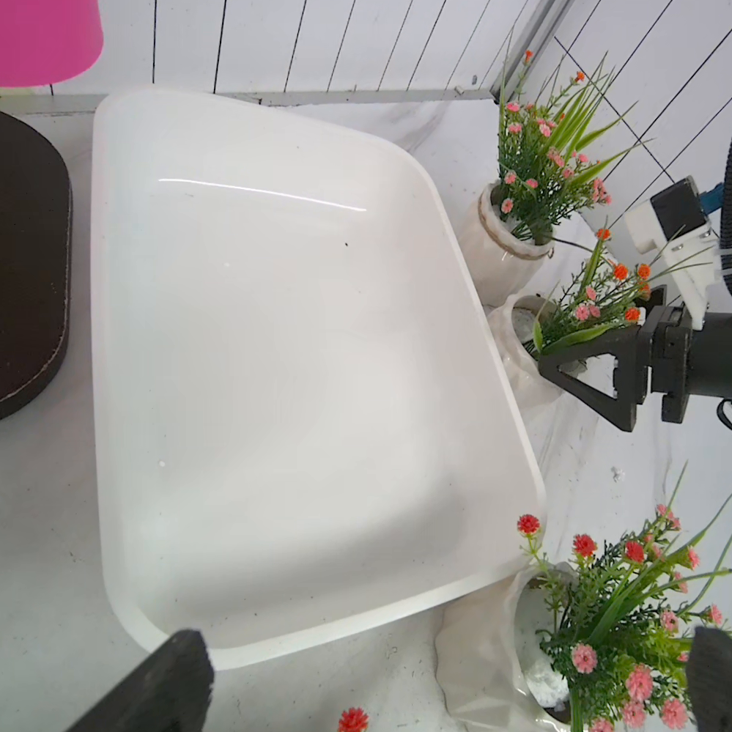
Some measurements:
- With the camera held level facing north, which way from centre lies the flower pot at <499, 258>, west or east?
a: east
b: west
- a: east
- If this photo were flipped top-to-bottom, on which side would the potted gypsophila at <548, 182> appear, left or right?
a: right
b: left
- a: right
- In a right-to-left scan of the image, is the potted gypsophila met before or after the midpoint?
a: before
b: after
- a: before
